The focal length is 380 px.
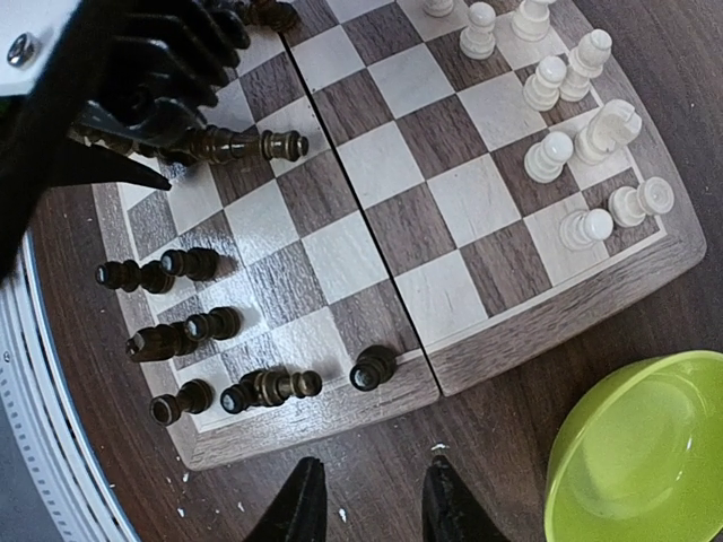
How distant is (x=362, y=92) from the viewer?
15.9cm

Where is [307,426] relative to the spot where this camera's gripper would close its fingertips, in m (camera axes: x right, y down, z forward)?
(-0.028, 0.016, 0.067)

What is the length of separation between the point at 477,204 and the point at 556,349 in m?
0.08

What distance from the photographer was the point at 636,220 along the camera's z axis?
0.418ft

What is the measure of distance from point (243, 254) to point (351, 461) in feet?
0.39

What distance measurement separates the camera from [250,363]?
0.545 feet

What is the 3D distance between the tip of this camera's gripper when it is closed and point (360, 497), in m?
0.11

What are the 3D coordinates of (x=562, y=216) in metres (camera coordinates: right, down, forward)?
(0.080, -0.021, 0.143)

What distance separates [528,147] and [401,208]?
6.0 cm

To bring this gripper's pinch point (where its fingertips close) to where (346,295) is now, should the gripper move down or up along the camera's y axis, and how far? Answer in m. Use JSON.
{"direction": "up", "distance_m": 0.043}

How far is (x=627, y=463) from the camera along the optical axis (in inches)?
5.74

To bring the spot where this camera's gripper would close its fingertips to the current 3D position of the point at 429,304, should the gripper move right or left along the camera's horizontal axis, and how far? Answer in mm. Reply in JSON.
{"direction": "right", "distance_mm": 23}

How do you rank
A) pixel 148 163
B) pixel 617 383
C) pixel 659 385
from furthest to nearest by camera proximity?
pixel 148 163 > pixel 659 385 > pixel 617 383

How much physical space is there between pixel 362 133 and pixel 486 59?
67 millimetres

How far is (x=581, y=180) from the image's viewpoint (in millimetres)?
142

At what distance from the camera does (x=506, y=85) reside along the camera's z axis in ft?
0.49

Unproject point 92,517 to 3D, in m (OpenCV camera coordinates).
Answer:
(-0.234, 0.212, 0.219)

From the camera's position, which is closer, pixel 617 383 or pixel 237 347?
pixel 617 383

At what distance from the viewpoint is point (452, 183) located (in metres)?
0.15

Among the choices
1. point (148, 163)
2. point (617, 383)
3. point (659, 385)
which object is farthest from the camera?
point (148, 163)

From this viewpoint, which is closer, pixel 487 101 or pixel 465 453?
pixel 487 101

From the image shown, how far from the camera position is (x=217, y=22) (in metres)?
0.06

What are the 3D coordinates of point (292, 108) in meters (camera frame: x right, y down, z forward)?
(-0.035, -0.073, 0.165)

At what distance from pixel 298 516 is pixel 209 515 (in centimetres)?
19.4

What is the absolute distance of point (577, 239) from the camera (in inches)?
5.20

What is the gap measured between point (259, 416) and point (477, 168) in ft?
0.48

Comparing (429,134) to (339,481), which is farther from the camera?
(339,481)
